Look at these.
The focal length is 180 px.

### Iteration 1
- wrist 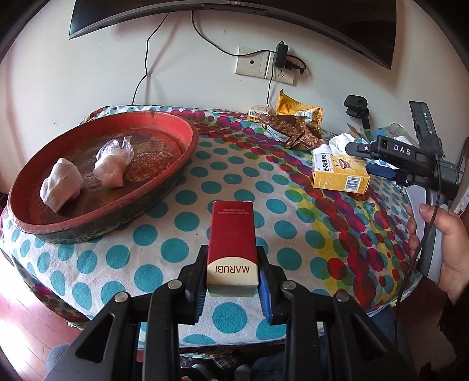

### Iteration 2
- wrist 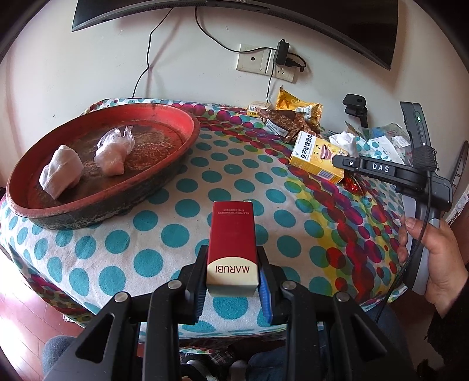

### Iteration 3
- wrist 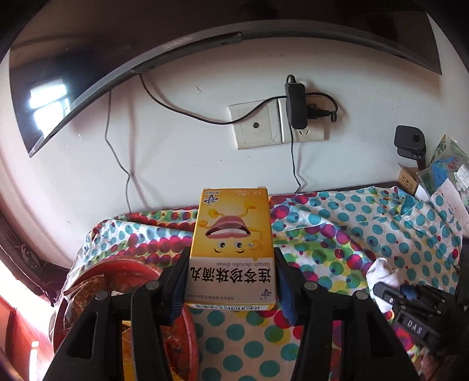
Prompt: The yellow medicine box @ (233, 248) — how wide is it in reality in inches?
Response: 1.9 in

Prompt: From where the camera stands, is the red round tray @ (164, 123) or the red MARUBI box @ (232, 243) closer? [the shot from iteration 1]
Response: The red MARUBI box

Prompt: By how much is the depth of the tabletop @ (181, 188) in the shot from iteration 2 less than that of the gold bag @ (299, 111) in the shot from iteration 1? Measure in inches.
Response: 4.8 in

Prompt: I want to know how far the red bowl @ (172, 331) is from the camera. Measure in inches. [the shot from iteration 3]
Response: 7.8 in

